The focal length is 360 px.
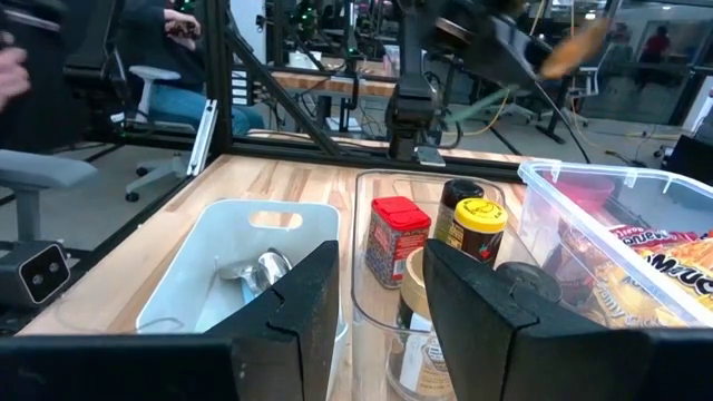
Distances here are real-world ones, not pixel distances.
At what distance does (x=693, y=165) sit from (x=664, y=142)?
142.2 centimetres

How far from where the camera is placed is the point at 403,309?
0.888 feet

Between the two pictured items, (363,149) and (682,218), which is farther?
(363,149)

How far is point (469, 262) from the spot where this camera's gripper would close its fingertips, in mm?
26

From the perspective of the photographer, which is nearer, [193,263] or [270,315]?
[270,315]

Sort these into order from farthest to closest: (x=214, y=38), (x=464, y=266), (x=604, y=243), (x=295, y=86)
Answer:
(x=295, y=86) > (x=214, y=38) > (x=604, y=243) > (x=464, y=266)

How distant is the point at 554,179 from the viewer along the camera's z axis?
380 mm

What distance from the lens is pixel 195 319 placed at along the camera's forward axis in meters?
0.334

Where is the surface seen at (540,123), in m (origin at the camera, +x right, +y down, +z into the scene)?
(2.254, -0.936, 4.385)

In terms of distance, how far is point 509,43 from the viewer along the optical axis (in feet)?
1.273

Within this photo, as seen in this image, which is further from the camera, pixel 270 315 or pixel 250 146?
pixel 250 146

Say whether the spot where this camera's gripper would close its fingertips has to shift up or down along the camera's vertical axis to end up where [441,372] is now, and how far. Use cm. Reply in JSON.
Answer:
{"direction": "down", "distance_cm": 10.4}

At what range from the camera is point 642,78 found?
161.28 inches

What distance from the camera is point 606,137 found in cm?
392.6

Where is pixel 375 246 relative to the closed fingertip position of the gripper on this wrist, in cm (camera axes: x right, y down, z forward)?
(1.4, 3.4, 30.6)

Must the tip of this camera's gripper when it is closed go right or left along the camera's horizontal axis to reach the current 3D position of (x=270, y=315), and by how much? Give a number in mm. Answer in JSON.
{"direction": "left", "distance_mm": 25}

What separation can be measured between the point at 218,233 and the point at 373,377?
21.4cm

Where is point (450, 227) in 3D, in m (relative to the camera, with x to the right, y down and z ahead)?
(0.098, 0.028, 0.371)

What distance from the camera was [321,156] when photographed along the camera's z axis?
0.729 m

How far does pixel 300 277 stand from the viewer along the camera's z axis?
81 millimetres

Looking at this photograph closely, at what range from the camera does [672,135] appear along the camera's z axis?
13.000 feet

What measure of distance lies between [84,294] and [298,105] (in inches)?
18.02

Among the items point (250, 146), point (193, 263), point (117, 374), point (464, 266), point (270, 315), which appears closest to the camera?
point (117, 374)

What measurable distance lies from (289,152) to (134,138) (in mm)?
320

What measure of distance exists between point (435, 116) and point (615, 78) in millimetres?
4699

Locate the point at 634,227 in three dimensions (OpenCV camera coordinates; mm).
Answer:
(282, 27, 364)

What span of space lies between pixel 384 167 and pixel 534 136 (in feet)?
12.142
